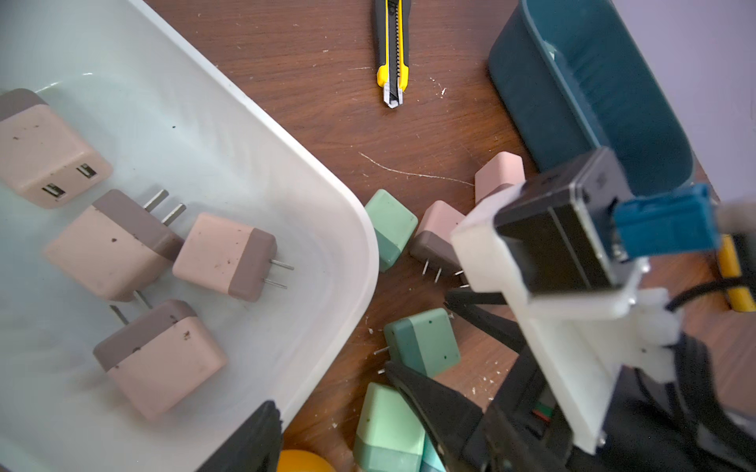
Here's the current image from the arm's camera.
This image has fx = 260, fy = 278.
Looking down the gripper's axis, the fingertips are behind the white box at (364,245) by 77 millimetres.
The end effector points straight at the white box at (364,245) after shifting 8 millimetres to the left and 24 millimetres up.
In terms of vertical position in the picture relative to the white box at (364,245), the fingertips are further down.
